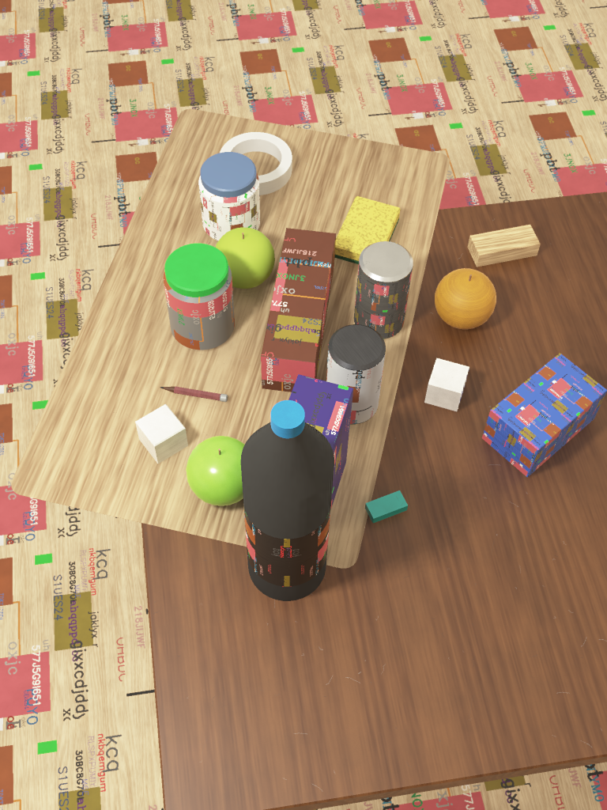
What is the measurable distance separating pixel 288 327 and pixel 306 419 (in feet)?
0.690

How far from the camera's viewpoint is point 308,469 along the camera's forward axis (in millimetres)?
929

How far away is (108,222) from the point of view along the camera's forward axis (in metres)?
2.378

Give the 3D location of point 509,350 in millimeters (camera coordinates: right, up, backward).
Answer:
(267, 70, -1327)

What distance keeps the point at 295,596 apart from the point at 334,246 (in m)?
0.476

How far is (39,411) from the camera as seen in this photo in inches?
82.19

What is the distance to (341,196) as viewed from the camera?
1.475 meters

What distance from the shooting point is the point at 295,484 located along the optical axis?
36.61 inches

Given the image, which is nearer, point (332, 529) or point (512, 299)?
point (332, 529)

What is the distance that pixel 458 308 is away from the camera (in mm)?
1294

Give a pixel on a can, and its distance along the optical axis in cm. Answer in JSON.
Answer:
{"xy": [357, 367], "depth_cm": 116.0}

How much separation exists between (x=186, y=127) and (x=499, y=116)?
128.5 cm

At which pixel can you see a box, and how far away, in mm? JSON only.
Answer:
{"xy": [298, 308], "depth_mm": 1270}

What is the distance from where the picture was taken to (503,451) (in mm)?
1230

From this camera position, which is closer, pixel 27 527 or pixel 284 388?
pixel 284 388

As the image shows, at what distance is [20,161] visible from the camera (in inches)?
97.79

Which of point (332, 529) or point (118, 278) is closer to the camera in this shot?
point (332, 529)

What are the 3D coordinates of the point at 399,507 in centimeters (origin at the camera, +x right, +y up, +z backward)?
(11.1, -11.8, -118.5)

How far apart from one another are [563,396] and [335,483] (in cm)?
29.2
